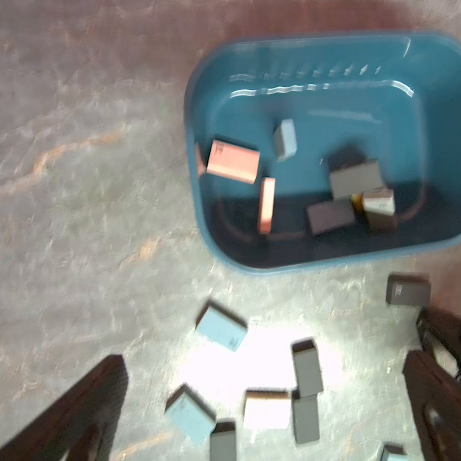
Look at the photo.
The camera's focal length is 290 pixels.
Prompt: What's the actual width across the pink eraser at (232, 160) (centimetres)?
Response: 2.8 centimetres

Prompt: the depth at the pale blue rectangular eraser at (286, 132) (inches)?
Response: 9.1 inches

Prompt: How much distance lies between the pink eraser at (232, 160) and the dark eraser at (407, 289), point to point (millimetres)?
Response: 217 millimetres

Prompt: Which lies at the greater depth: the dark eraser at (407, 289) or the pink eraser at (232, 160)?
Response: The dark eraser

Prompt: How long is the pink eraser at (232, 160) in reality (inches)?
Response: 1.7 inches

